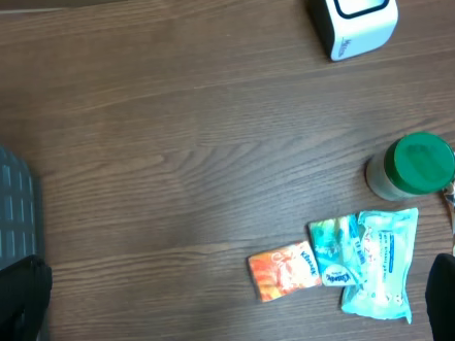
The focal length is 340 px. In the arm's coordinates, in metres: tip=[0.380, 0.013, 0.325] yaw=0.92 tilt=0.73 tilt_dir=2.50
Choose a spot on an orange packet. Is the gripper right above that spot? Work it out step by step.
Orange packet: at (283, 267)
Where the gripper would land: (230, 256)
Gap right in the picture: about 0.060 m
Gap up in the picture: about -0.011 m
Picture right, in the arm's axes = (cos(yaw), sin(yaw)) = (cos(0.92), sin(0.92)) = (0.606, 0.796)
Picture up, in the arm's axes = (-sin(yaw), cos(yaw)) = (-0.796, 0.606)
Move = gap right * picture right + gap up * picture up = 0.060 * (0.606, 0.796) + (-0.011) * (-0.796, 0.606) = (0.045, 0.041) m
New position = tip + move = (0.380, 0.013) + (0.045, 0.041) = (0.425, 0.054) m
Length of the move = sqrt(0.045^2 + 0.041^2) = 0.061 m
Lined up (within 0.02 m)? 0.061 >= 0.02, so no
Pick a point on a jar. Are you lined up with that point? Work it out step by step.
Jar: at (411, 170)
Where the gripper would land: (230, 256)
Gap right in the picture: about 0.190 m
Gap up in the picture: about 0.088 m
Picture right, in the arm's axes = (cos(yaw), sin(yaw)) = (cos(0.92), sin(0.92)) = (0.606, 0.796)
Picture up, in the arm's axes = (-sin(yaw), cos(yaw)) = (-0.796, 0.606)
Move = gap right * picture right + gap up * picture up = 0.190 * (0.606, 0.796) + 0.088 * (-0.796, 0.606) = (0.045, 0.205) m
New position = tip + move = (0.380, 0.013) + (0.045, 0.205) = (0.425, 0.218) m
Length of the move = sqrt(0.045^2 + 0.205^2) = 0.210 m
Lined up (within 0.02 m)? 0.210 >= 0.02, so no
